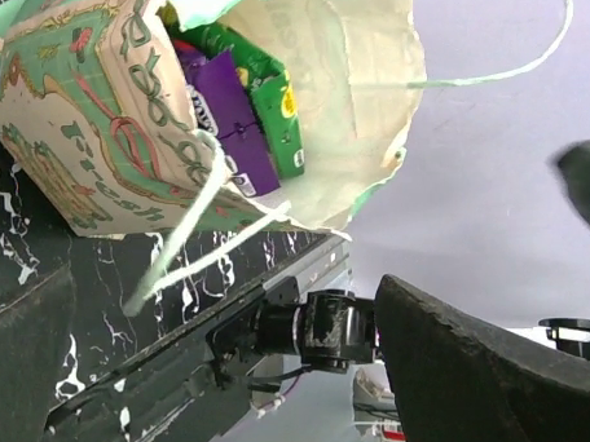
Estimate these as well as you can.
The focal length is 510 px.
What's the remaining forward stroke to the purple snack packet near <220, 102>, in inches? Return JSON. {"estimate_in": 7.1}
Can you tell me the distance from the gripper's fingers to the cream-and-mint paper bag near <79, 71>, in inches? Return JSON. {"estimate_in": 5.1}
